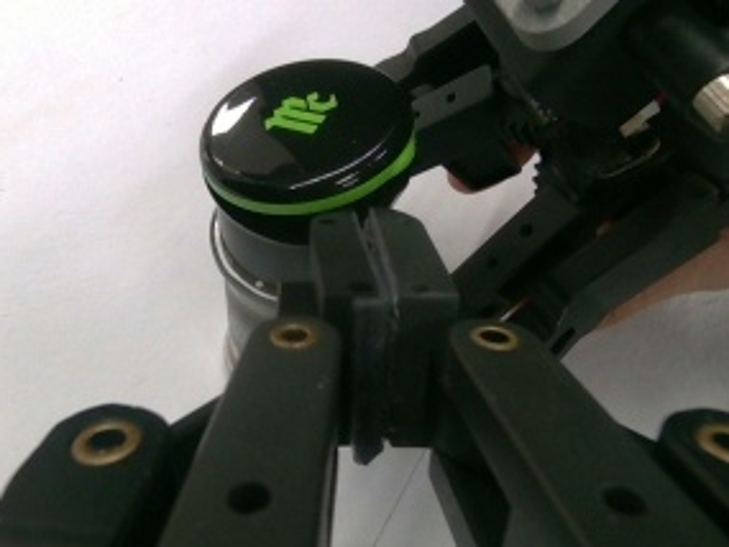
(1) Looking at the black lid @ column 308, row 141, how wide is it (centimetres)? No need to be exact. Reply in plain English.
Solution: Side to side, the width of the black lid @ column 308, row 141 is about 4 centimetres.
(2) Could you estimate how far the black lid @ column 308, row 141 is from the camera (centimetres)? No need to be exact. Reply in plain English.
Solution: Relative to the camera, the black lid @ column 308, row 141 sits at a depth of 10 centimetres.
